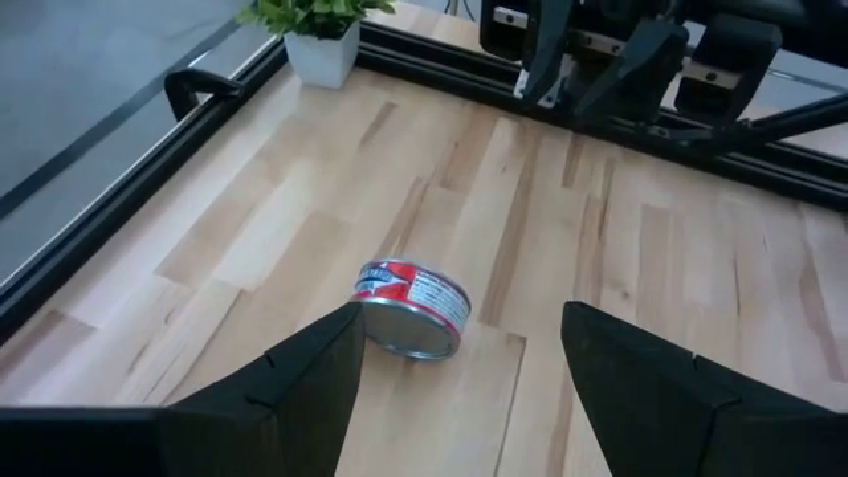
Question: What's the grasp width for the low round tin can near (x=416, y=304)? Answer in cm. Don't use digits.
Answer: Eight centimetres

